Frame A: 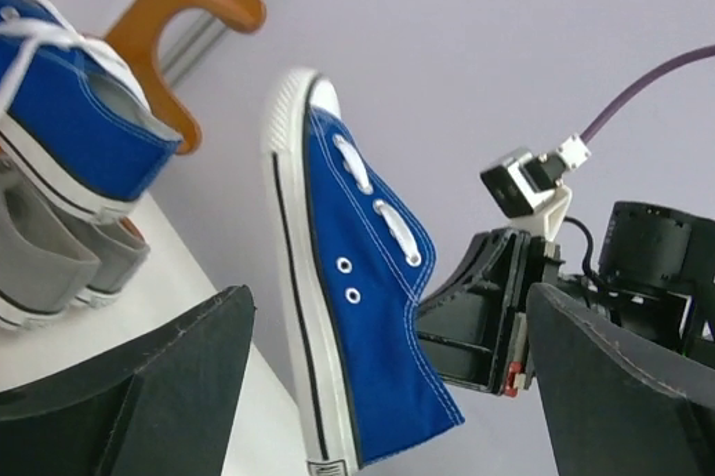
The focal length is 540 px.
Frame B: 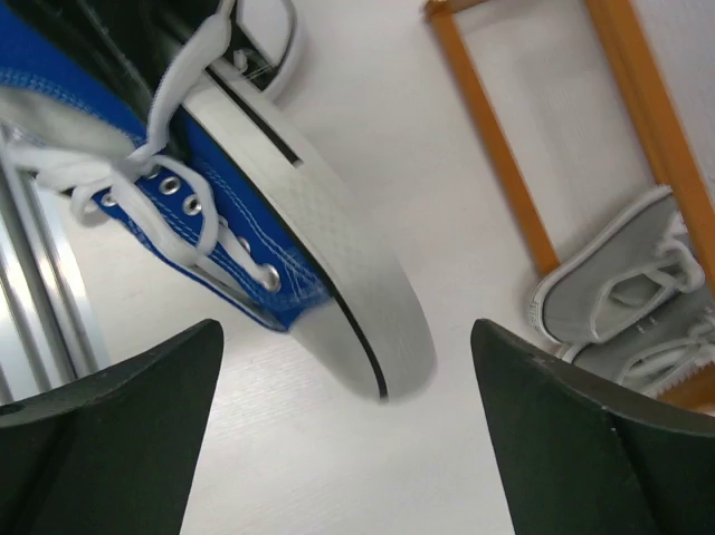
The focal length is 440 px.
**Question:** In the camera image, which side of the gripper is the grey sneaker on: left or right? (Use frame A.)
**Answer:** left

